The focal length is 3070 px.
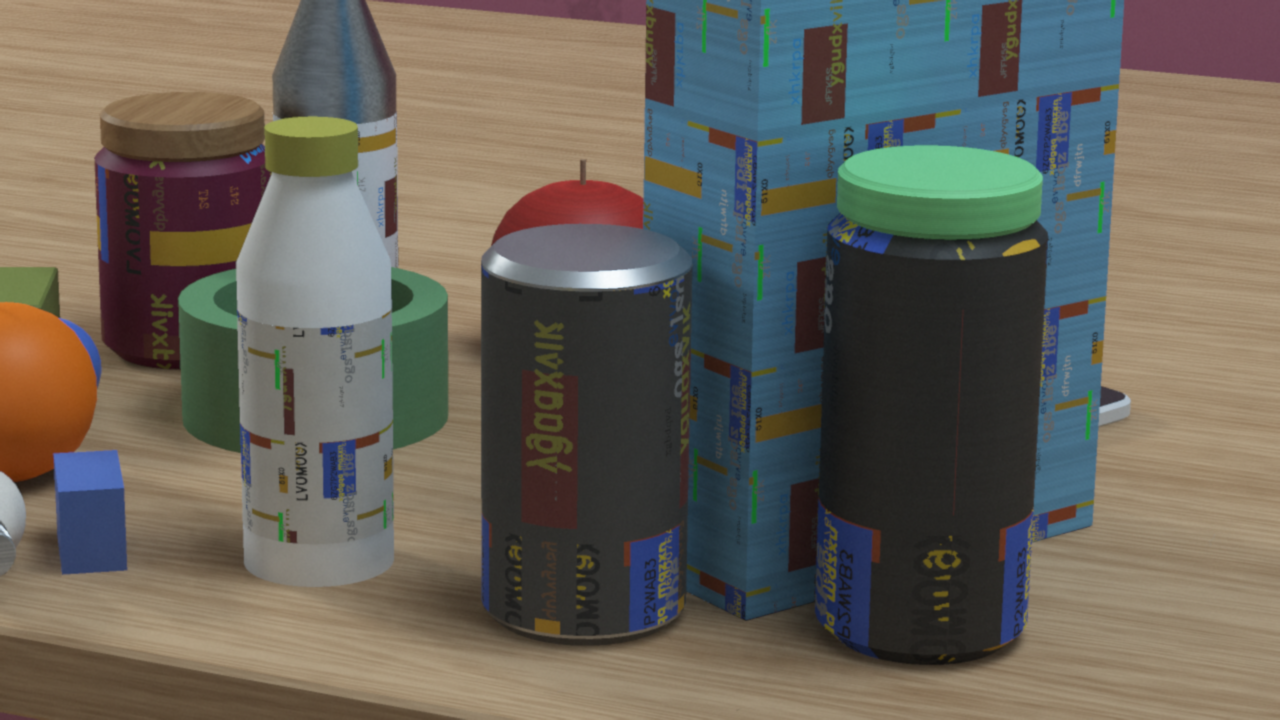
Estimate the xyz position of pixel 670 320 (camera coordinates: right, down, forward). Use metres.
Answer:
(0.009, -0.012, 0.943)

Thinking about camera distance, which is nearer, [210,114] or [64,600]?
[64,600]

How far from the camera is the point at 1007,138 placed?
100.3 cm

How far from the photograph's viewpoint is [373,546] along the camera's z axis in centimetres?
101.7

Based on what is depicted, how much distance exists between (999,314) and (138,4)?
1179mm

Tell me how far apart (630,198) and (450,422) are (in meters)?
0.13

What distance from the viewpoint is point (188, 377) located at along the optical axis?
115.3 cm

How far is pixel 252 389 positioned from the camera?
3.279 ft

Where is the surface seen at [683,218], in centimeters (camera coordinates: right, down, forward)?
(1.4, -4.5, 97.7)

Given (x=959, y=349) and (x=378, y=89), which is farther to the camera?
(x=378, y=89)

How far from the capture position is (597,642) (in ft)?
3.16

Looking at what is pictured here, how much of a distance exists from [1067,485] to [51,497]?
35.8 centimetres

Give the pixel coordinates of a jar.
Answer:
(930, 403)

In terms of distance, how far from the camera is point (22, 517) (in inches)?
39.96

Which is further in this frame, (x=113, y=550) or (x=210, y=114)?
(x=210, y=114)

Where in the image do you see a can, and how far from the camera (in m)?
(585, 432), 0.940 m

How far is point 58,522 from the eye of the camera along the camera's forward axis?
1029mm

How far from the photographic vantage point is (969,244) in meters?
0.91

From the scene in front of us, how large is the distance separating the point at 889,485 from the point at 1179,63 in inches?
37.32
